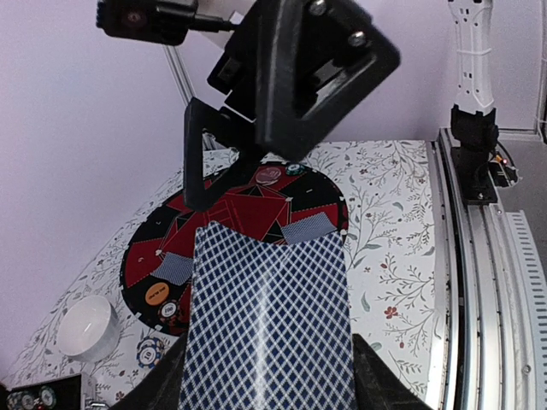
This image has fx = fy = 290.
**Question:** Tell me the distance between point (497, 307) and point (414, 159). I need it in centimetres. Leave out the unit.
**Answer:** 38.1

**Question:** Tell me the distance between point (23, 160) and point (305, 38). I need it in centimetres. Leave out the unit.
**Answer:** 61.7

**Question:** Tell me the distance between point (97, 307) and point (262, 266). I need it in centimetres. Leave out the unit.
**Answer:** 44.1

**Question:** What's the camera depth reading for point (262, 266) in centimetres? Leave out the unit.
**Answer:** 10.5

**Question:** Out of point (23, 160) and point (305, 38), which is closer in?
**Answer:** point (305, 38)

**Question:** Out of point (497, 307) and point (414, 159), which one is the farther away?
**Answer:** point (414, 159)

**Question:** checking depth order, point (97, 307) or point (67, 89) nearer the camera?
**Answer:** point (97, 307)

